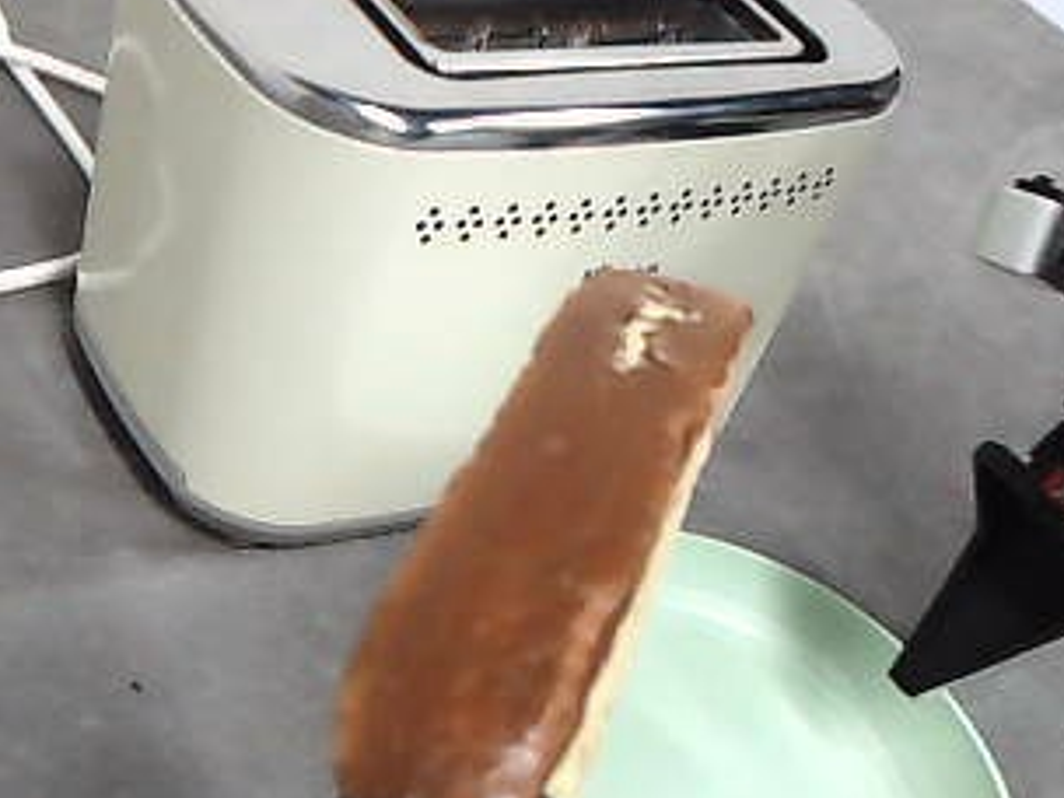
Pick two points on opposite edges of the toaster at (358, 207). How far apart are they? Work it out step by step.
Actual span ≈ 24.5 cm
Opposite edges: (91, 194), (818, 232)
Span in pixels = √((818 - 91)² + (232 - 194)²) = 728 px
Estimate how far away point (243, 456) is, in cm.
50.6
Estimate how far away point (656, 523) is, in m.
0.12
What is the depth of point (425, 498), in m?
0.55
